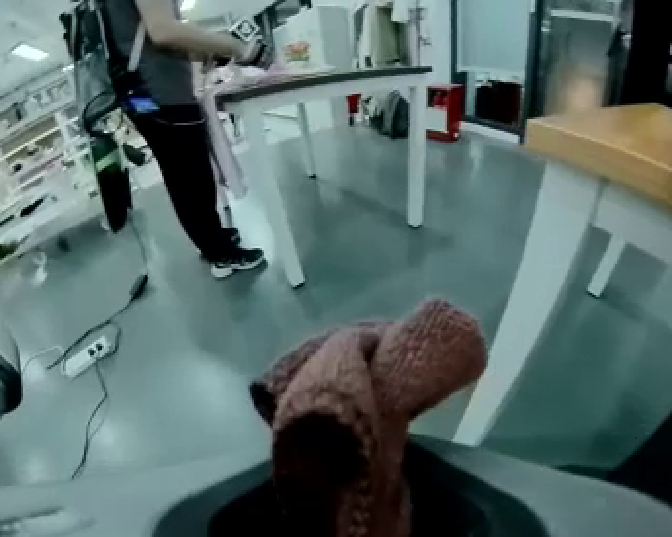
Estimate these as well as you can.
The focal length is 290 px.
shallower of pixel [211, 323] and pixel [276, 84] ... pixel [276, 84]
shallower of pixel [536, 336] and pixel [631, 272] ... pixel [536, 336]
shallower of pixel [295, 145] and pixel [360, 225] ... pixel [360, 225]
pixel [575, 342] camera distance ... 0.781 m
